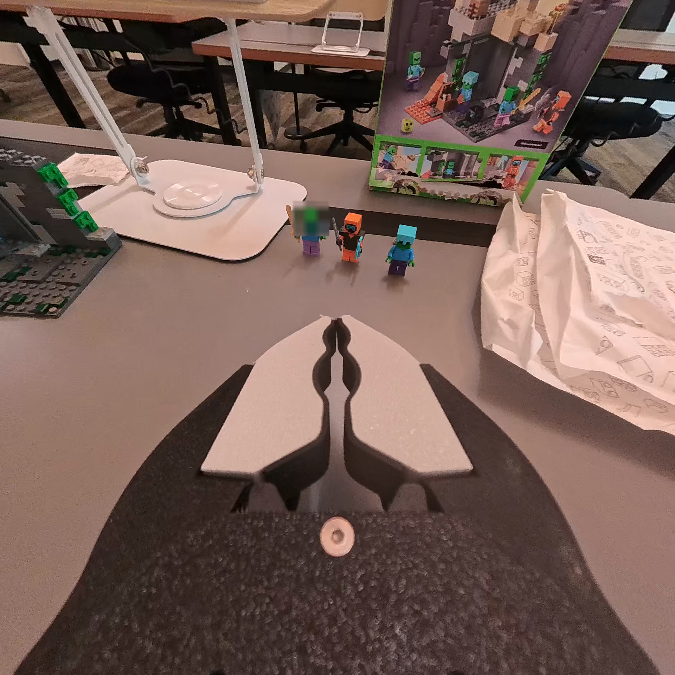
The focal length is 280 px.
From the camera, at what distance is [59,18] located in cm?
133.7

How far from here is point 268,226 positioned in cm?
29.9

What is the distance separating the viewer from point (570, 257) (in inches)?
8.37

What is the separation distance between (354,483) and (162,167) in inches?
17.47

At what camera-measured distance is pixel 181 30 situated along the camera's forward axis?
4.095 ft

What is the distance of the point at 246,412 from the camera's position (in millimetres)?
78

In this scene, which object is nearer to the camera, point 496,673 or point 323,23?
point 496,673

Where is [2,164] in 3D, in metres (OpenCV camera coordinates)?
(-0.246, -0.127, 0.208)

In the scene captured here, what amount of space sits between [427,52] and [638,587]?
411 millimetres

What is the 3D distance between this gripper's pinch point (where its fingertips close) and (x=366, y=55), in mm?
1485

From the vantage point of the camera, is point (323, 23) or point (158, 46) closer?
point (158, 46)

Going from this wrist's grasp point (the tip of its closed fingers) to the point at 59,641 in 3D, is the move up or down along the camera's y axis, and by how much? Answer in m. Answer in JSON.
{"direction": "down", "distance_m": 0.053}

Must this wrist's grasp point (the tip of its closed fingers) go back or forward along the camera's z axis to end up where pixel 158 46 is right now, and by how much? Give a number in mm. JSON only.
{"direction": "forward", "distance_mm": 1091}

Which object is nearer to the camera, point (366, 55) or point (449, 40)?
point (449, 40)

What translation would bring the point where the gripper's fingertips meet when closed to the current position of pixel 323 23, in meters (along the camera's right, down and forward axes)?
(-0.075, -1.638, 1.338)

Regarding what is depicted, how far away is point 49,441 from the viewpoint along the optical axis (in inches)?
6.40

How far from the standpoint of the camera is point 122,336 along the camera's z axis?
0.209 m

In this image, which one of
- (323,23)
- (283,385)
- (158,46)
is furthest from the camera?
(323,23)

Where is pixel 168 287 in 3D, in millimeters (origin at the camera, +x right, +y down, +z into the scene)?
(-145, -43, 242)

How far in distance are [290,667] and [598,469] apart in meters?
0.205

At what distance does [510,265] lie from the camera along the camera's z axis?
0.238m

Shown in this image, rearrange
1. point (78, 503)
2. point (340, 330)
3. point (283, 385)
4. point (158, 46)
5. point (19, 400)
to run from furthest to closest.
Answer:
point (158, 46) → point (19, 400) → point (78, 503) → point (340, 330) → point (283, 385)

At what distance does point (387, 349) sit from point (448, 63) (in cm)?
32.4

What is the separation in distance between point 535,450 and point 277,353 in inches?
6.61

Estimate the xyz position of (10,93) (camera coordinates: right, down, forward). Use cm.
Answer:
(-322.3, -240.8, 279.3)

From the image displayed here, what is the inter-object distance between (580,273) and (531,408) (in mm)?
104

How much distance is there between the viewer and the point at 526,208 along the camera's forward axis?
0.356 meters
